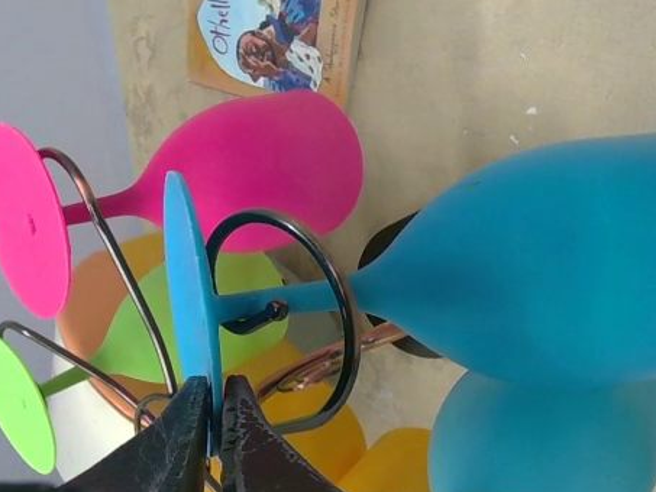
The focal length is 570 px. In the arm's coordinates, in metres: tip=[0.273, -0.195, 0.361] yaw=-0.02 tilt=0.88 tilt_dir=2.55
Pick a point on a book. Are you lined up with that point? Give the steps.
Book: pixel (275, 20)
Where the gripper would land, going straight down: (597, 191)
Gap right in the picture ≈ -0.274 m
Gap up in the picture ≈ 0.110 m
Picture right, in the arm's axes = (cos(yaw), sin(yaw)) = (cos(-0.02), sin(-0.02)) = (1.000, -0.020)
Picture up, in the arm's axes = (-sin(yaw), cos(yaw)) = (0.020, 1.000)
Move = gap right × picture right + gap up × picture up = -0.274 × (1.000, -0.020) + 0.110 × (0.020, 1.000) = (-0.272, 0.115) m
New position = tip + move = (0.273, -0.195) + (-0.272, 0.115) = (0.001, -0.080) m
Distance to move = √((-0.272)² + 0.115²) = 0.295 m
Lined up (within 0.02 m)? 0.295 ≥ 0.02, so no
